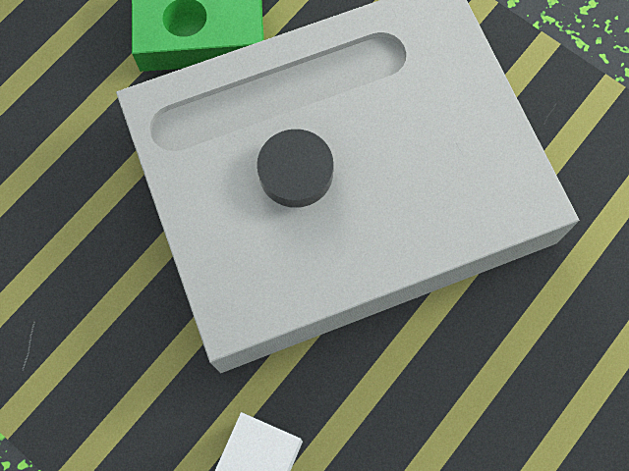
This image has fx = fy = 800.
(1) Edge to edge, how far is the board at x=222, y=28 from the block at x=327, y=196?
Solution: Approx. 0.8 cm.
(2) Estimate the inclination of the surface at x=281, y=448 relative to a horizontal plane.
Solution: Approx. 0°.
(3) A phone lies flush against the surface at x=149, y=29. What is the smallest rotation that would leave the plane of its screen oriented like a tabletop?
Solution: Approx. 0°.
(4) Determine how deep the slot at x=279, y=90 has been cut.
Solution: Approx. 0.4 cm.
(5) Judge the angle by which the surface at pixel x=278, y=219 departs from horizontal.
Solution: Approx. 0°.
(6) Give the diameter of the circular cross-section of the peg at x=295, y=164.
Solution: Approx. 3.2 cm.
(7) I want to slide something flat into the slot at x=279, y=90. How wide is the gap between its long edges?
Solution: Approx. 2.2 cm.
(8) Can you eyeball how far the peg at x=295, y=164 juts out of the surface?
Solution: Approx. 1.0 cm.
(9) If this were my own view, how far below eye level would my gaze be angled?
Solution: Approx. 73°.
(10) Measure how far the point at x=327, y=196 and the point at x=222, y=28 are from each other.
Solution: Approx. 10.5 cm.
